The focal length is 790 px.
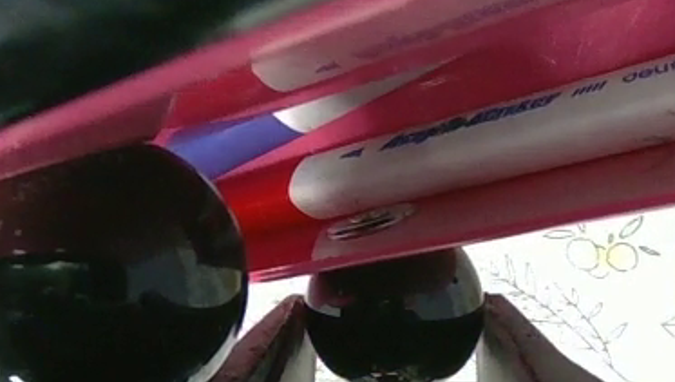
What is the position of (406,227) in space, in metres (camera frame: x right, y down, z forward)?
(0.012, 0.006, 0.130)

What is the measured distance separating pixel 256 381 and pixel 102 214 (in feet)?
0.09

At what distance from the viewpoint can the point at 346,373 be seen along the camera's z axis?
130 mm

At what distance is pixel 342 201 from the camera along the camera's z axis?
0.472ft

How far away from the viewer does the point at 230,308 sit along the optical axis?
0.11m

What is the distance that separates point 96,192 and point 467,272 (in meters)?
0.06

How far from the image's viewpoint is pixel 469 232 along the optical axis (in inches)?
4.73

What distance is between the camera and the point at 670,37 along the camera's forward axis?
0.406ft

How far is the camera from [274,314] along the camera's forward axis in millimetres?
133

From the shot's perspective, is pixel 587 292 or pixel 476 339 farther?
pixel 587 292

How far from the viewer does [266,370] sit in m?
0.10

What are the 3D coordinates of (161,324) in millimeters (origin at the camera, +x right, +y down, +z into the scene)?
(-22, 17, 101)

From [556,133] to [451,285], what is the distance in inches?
1.20

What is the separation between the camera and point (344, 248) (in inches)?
5.23

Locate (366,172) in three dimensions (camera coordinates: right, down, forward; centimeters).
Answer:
(0.5, -0.3, 14.1)

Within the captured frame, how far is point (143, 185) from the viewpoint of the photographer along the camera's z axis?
0.345ft
